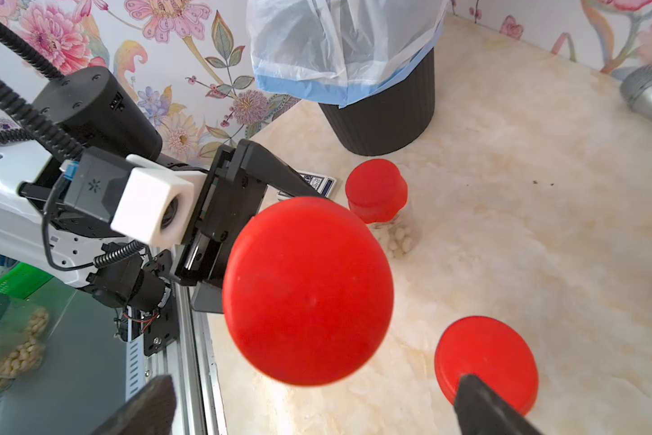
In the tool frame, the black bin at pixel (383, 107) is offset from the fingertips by 0.098m to the right, 0.035m up and 0.406m forward.
